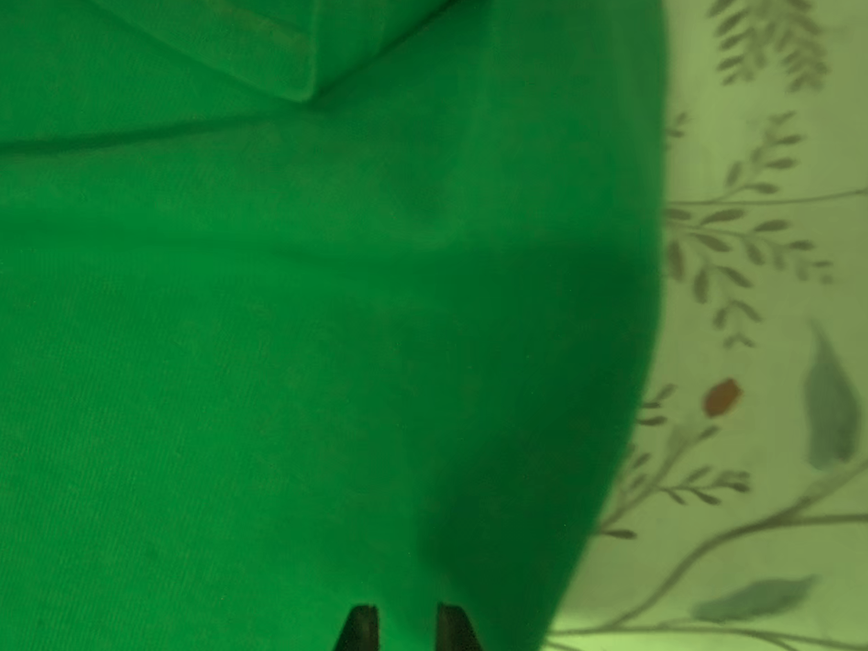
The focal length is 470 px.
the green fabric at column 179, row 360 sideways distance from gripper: Left: 0.058 m
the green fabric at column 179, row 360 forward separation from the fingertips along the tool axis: 0.047 m
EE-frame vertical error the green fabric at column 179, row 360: Up: 0.036 m
